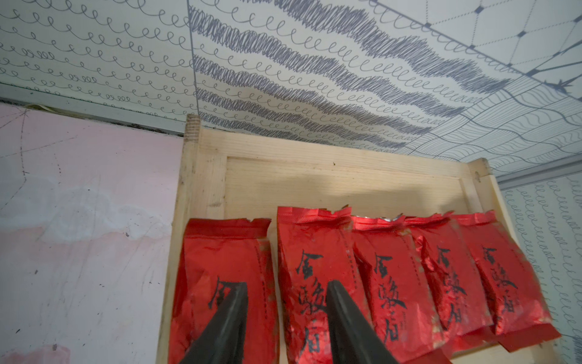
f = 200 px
- Hey, is the red packet @ (316,245) within 4.5 centimetres of your fingertips right now?
A) No
B) Yes
- B)
- State whether the red tea bag @ (225,257) appears left or right of the gripper.
A) left
B) right
- A)
- How far past the fingertips, in the pointing direction, is the red tea bag @ (225,257)?
A) 2.2 centimetres
B) 1.2 centimetres
- B)
- how much up/down does the arm need to go, in the gripper's frame, to face the red tea bag @ (225,257) straight on
- Up by 0.9 centimetres.
